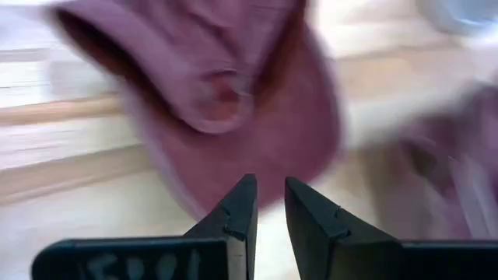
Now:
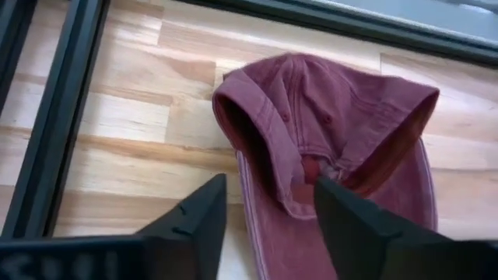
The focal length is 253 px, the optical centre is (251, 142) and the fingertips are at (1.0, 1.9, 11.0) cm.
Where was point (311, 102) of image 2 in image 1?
[199, 18]
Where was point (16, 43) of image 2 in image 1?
out of view
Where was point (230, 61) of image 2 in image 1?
out of view
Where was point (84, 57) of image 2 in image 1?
out of view
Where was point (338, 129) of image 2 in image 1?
[235, 39]
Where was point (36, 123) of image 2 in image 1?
out of view
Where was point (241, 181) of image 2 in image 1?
[133, 114]
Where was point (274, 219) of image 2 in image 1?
[188, 142]
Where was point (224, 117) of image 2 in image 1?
[85, 38]
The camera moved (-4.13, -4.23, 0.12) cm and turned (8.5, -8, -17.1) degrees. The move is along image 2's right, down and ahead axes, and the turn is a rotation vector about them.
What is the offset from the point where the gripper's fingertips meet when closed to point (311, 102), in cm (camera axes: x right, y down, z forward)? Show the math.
Match in image 1: (199, 18)
Lens distortion: small
With the camera's turn undone = (199, 18) rotated by (-8.5, 8, 17.1) degrees = (267, 58)
Shift in x = 267 - 311 = -44 px
Pixels from centre = 267 - 251 = 16 px
Depth = (focal length * move right - pixels from centre * move ahead) / shift = (253 * (-4.13) - 16 * 0.12) / (-44) = (-1044.89 - 1.92) / (-44) = -1046.81 / (-44) = 23.8 cm
Right of the camera = (x - centre x) * depth / focal length = (311 - 251) * 23.8 / 253 = 5.6 cm
Down from the camera = (y - centre y) * depth / focal length = (102 - 142) * 23.8 / 253 = -3.8 cm
Offset = (right, down, depth) - fingertips = (5.6, -3.8, 23.8) - (1.0, 1.9, 11.0) = (4.6, -5.7, 12.8) cm
Would the fingertips close on that exact spot? no
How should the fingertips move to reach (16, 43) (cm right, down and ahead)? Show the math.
Match in image 1: out of view, so can't triangulate
Estimated depth ≈ 19.7 cm
Right of the camera ≈ -18.5 cm
Down from the camera ≈ -7.8 cm
Offset = (right, down, depth) - fingertips = (-18.5, -7.8, 19.7) - (1.0, 1.9, 11.0) = (-19.5, -9.7, 8.7) cm
Would the fingertips close on that exact spot? no
